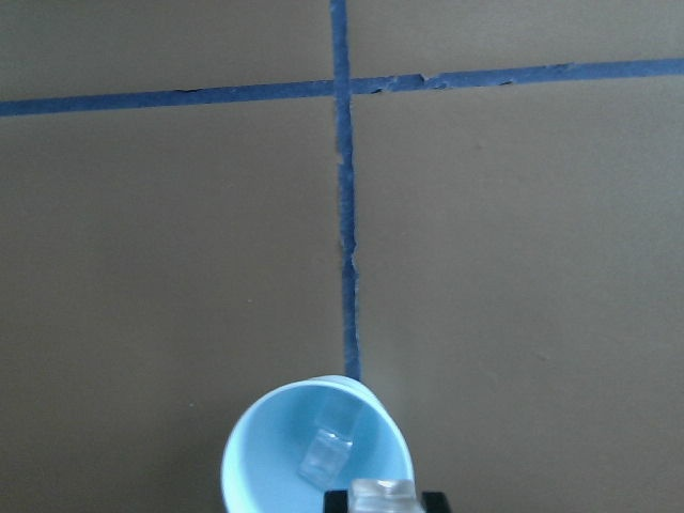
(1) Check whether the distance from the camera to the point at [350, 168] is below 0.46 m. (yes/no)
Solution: Yes
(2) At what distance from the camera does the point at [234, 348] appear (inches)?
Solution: Approximately 11.5 in
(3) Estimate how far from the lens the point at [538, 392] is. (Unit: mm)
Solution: Approximately 277 mm
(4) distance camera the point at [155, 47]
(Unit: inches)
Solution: Approximately 12.2 in
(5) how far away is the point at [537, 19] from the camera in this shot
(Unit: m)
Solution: Approximately 0.294 m
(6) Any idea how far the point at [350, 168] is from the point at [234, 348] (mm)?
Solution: Approximately 127 mm
